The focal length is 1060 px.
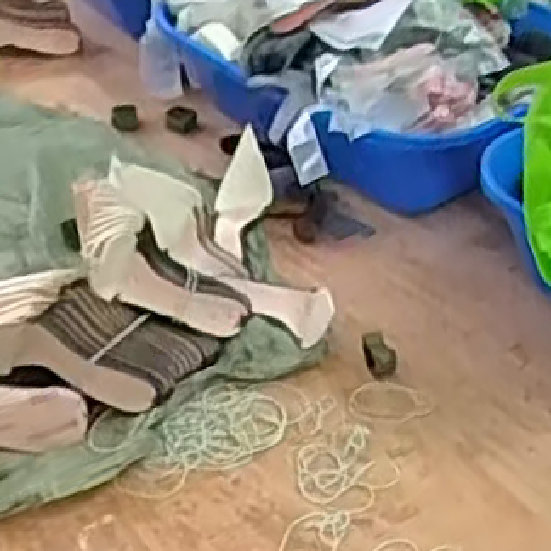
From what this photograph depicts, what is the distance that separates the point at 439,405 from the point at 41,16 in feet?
3.640

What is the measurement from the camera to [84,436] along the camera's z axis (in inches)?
44.31

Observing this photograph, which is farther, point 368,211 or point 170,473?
point 368,211

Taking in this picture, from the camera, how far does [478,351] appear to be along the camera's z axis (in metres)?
1.263

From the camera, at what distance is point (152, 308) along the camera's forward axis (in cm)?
120.0

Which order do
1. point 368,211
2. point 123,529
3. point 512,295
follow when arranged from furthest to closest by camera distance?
point 368,211 > point 512,295 > point 123,529

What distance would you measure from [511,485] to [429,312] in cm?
31.1

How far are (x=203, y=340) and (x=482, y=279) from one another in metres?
0.403

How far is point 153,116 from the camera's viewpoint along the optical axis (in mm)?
1727

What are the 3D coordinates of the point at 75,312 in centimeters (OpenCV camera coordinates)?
(-20.9, 4.0, 115.0)

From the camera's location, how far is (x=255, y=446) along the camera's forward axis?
3.709ft

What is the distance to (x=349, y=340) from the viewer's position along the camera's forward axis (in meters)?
1.287

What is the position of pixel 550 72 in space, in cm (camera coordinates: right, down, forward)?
(30.6, -22.6, 118.4)

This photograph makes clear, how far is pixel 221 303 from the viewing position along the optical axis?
4.010 feet

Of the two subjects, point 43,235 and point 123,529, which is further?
point 43,235

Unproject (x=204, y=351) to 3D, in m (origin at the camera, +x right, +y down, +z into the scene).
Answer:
(-0.079, 0.086, 1.216)

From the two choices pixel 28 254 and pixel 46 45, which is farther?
pixel 46 45

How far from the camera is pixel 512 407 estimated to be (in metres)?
1.186

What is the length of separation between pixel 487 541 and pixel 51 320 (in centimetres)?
49.8

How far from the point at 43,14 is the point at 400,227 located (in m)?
0.799

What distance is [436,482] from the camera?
109.0 centimetres

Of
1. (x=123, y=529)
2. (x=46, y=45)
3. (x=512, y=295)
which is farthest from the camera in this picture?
(x=46, y=45)

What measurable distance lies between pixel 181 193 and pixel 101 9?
23.84 inches
